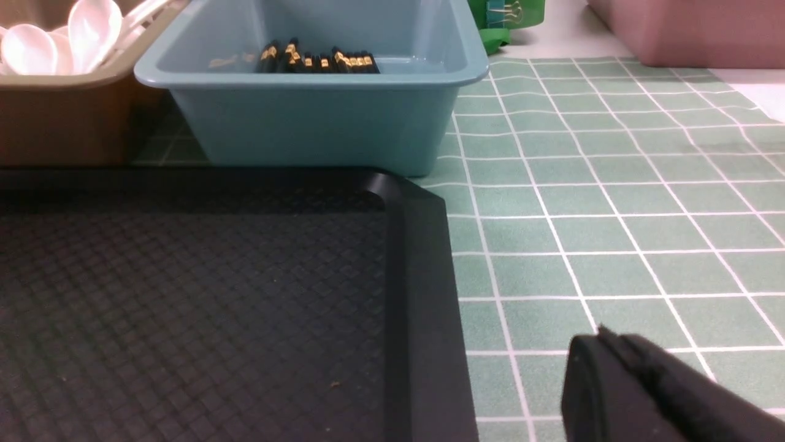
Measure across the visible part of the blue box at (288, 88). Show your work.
Actual size ≈ 18.3 cm
Endpoints: (166, 88), (460, 88)
Size in the image = 460 - 166 = 294 px
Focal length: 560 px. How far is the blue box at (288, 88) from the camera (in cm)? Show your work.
Distance = focal length * actual size / size in the image = 560 * 18.3 / 294 = 34.9 cm
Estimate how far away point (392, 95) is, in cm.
35.6
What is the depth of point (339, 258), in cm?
34.2
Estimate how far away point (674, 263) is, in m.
0.35
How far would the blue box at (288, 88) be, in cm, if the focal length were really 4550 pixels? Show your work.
Distance = focal length * actual size / size in the image = 4550 * 18.3 / 294 = 283.2 cm
